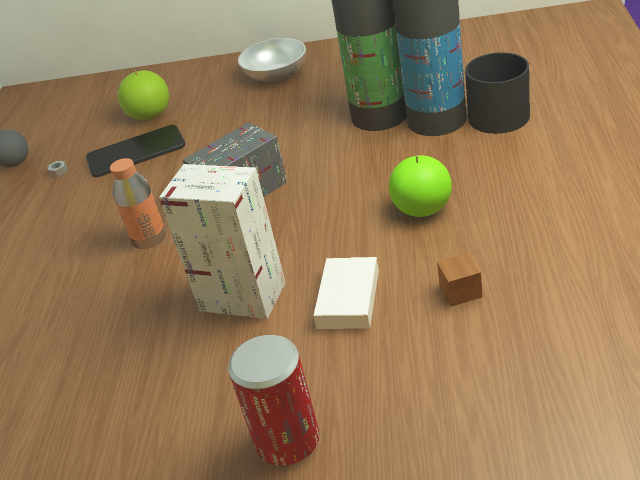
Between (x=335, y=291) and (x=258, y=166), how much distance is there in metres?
0.263

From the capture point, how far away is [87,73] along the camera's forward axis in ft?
5.242

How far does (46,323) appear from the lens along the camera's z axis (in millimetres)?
1050

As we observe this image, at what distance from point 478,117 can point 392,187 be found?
226 millimetres

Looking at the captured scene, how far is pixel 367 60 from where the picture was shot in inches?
47.08

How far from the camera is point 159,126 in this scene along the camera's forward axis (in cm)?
139.3

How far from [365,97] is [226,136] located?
0.709 feet

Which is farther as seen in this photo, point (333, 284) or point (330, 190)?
point (330, 190)

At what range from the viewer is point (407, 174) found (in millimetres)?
1048

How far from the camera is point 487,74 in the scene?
124.3cm

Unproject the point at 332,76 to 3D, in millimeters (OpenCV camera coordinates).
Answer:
(21, -277, 1427)

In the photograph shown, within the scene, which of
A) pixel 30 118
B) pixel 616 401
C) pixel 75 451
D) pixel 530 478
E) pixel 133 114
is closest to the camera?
pixel 530 478

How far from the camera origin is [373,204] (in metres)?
1.128

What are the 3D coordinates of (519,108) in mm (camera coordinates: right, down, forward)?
(282, -186, 1190)

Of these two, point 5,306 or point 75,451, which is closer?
point 75,451

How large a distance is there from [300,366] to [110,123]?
31.58 inches

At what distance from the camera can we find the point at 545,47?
1.381m
